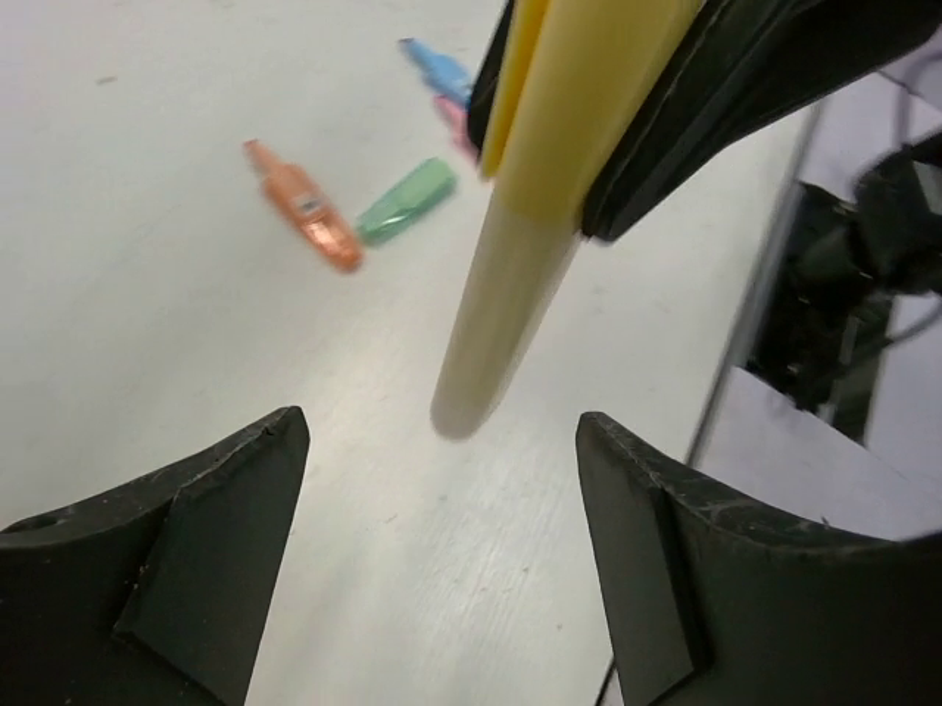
Which of the yellow highlighter at [583, 59] or the green highlighter at [430, 183] is the shorter distance from the camera?
Answer:
yellow highlighter
What gripper opening do I need for the green highlighter at [430, 183] (meters)? Number only.
Answer:
0.029
Would the orange highlighter at [289, 187] go between two walls 0.01m apart? Yes or no?
Answer:
No
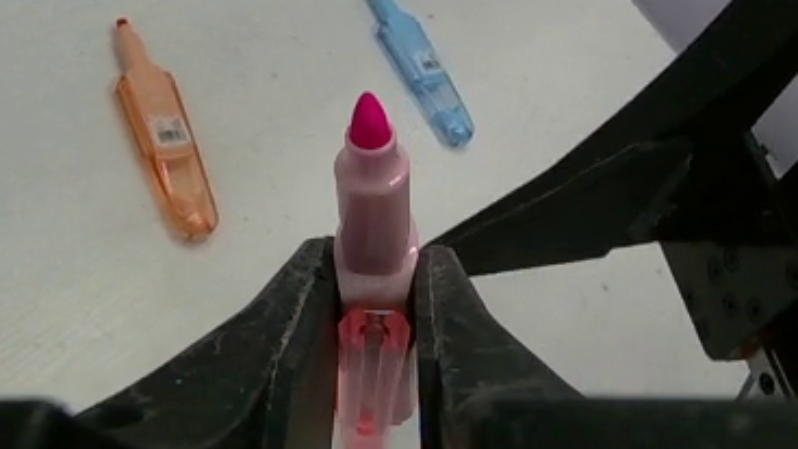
Which of the orange highlighter at [146, 90] or the translucent blue highlighter at [400, 35] is the shorter distance from the camera?
Answer:
orange highlighter
